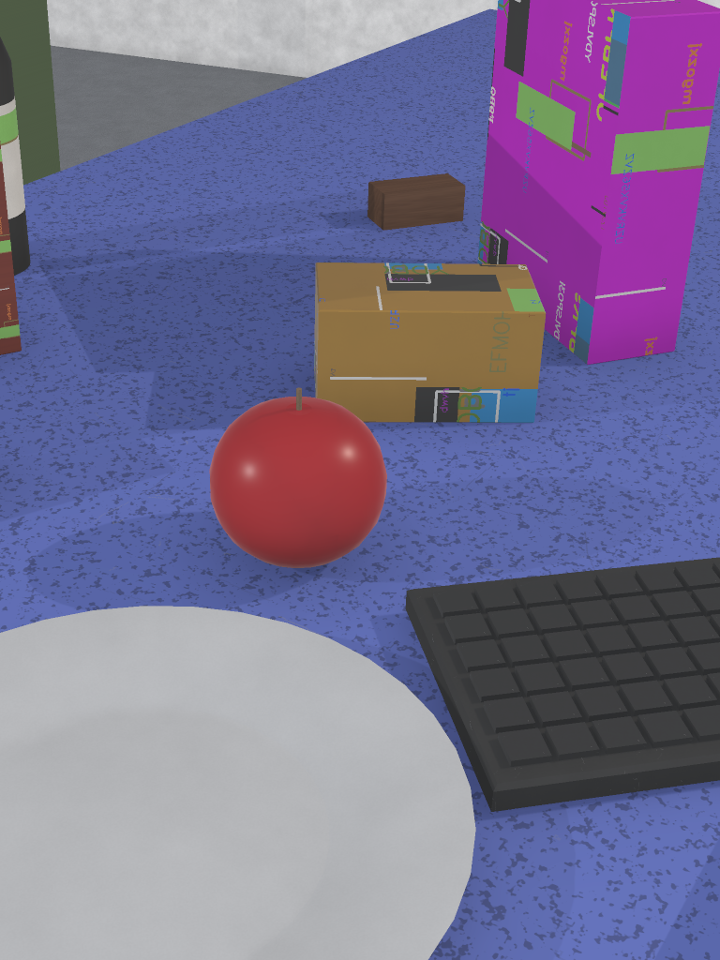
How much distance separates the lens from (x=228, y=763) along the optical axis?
1.746ft

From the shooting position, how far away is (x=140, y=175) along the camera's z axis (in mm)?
1136

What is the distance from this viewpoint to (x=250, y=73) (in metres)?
3.962

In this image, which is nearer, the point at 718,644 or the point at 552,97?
the point at 718,644

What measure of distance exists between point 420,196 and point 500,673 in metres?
0.560

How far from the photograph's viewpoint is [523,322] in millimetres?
755

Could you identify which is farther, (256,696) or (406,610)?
(406,610)

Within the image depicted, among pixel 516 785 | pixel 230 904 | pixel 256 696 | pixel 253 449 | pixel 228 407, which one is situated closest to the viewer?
pixel 230 904

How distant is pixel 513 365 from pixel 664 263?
13.8cm

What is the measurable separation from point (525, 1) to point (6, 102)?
33.5 centimetres

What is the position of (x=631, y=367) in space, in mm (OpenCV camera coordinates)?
(166, -69, 854)

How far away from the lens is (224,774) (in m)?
0.527

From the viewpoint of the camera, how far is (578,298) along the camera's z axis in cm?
84.9

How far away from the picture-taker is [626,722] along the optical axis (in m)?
0.540

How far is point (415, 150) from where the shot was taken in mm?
1217

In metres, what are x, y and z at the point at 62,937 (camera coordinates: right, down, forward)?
(-0.098, 0.150, 0.458)

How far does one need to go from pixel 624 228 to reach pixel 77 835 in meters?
0.490
